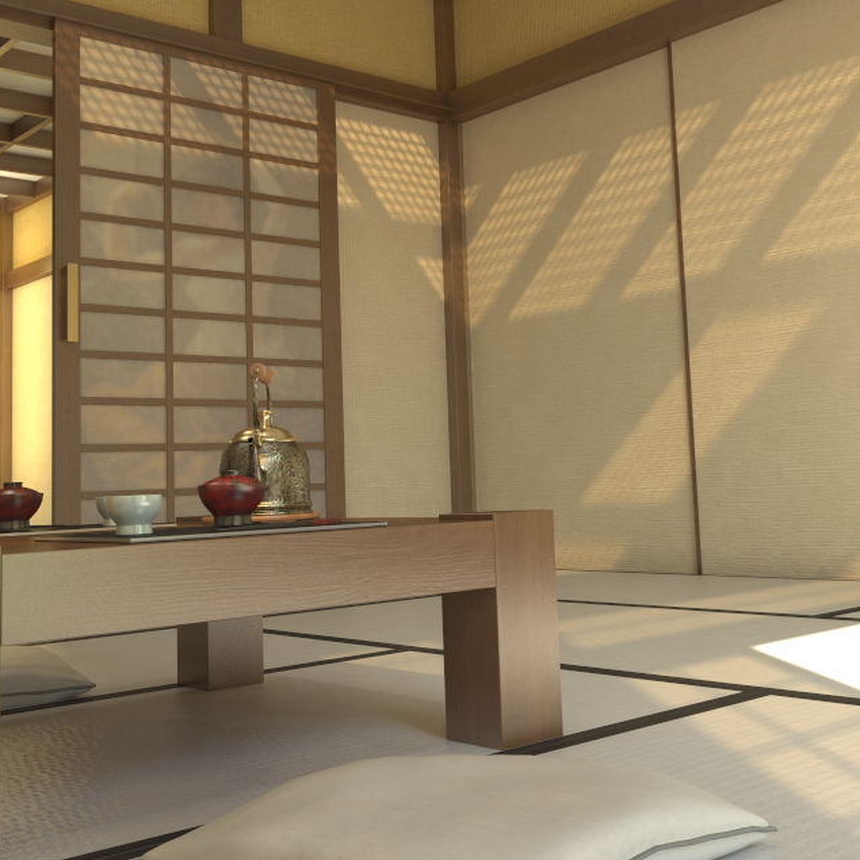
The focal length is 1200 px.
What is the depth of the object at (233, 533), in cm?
172.2
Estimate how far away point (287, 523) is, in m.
1.662
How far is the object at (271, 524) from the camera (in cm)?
168.0
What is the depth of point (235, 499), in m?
1.740
